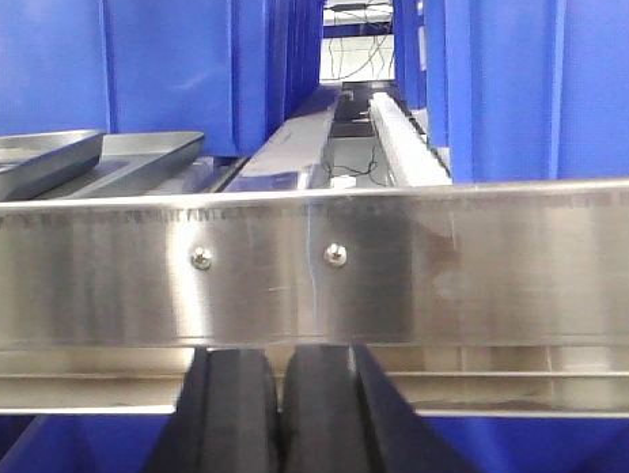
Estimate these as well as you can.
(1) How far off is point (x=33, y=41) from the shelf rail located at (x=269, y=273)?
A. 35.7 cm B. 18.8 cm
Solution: A.
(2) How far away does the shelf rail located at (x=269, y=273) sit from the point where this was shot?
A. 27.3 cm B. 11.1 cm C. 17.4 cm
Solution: A.
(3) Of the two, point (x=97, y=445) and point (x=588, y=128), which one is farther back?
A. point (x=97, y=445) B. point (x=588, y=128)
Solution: A.
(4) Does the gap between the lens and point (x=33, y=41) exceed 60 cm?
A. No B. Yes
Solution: A.
